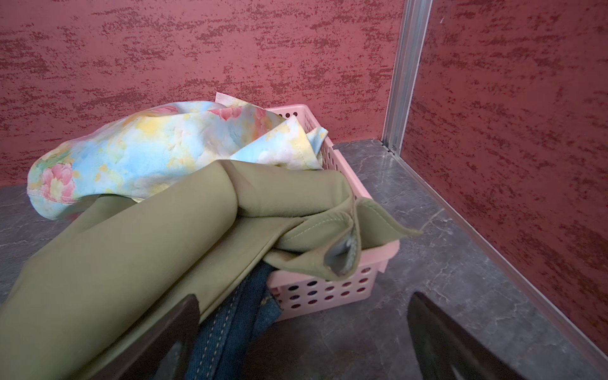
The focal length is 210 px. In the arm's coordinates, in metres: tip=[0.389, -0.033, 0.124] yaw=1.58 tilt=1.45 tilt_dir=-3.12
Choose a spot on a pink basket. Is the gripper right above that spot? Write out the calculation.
Pink basket: pixel (305, 294)
Going straight down, the gripper lands: below the image
Offset right in the image ≈ -0.001 m
Offset up in the image ≈ 0.047 m
Image right, in the arm's axes = (cos(yaw), sin(yaw)) = (cos(1.58), sin(1.58)) = (-0.009, 1.000)
Image up, in the arm's axes = (-sin(yaw), cos(yaw)) = (-1.000, -0.009)
Move = offset right × image right + offset up × image up = -0.001 × (-0.009, 1.000) + 0.047 × (-1.000, -0.009) = (-0.047, -0.001) m
Target = tip + move = (0.389, -0.033) + (-0.047, -0.001) = (0.342, -0.034) m
Length of the move = √((-0.047)² + (-0.001)²) = 0.047 m
Lined up (within 0.02 m)? 0.047 ≥ 0.02, so no
